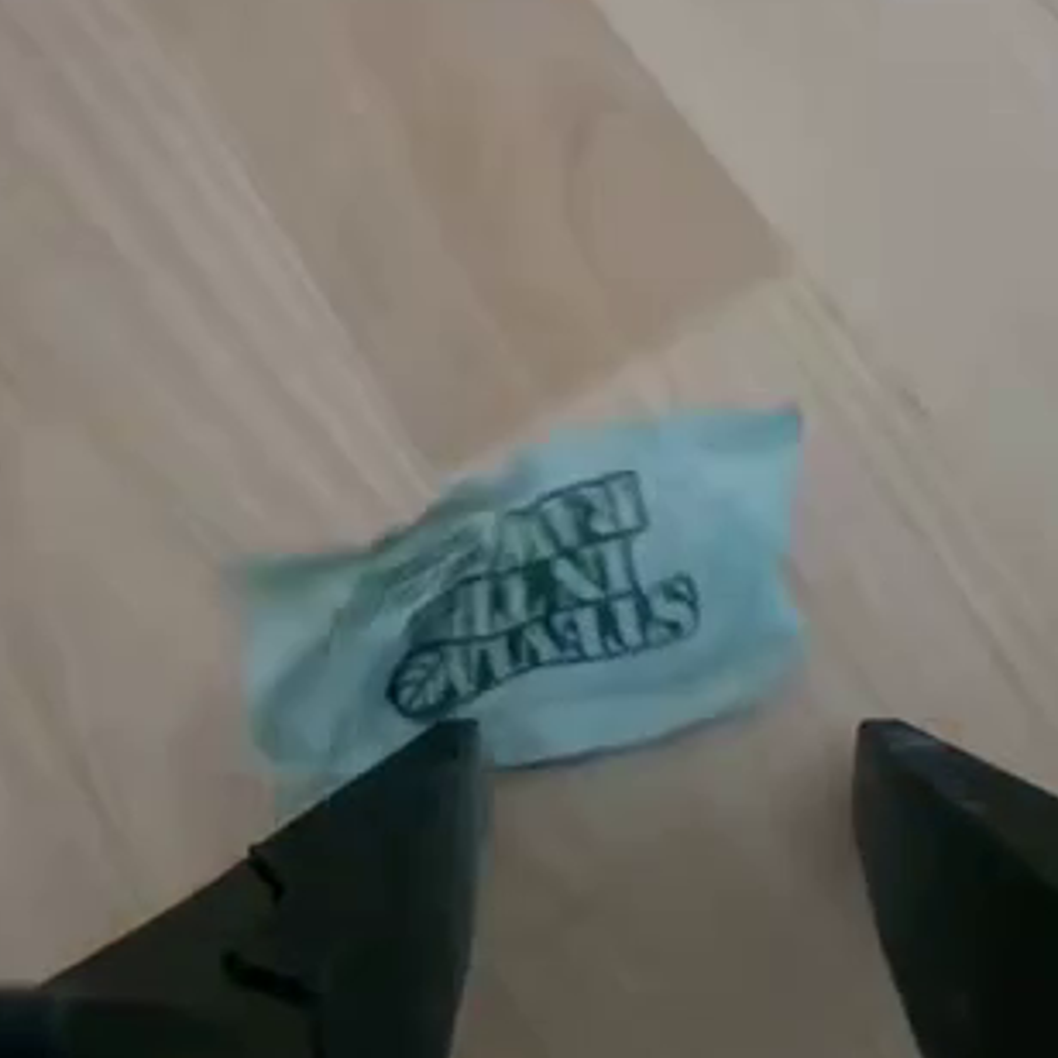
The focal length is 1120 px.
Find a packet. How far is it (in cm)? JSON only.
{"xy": [530, 595], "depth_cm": 11.6}
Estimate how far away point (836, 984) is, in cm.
10.6
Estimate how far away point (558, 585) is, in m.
0.116
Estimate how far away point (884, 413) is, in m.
0.123
